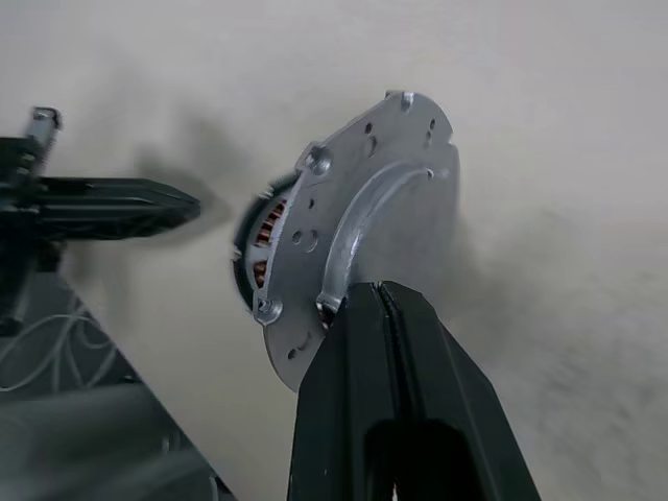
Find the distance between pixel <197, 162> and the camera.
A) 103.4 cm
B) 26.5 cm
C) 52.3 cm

B) 26.5 cm

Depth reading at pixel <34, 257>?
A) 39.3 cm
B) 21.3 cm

B) 21.3 cm

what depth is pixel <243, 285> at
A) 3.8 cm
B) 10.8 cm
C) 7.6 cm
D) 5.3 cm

B) 10.8 cm

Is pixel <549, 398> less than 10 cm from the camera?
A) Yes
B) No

B) No

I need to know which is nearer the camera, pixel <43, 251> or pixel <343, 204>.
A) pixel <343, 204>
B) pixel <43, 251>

A) pixel <343, 204>

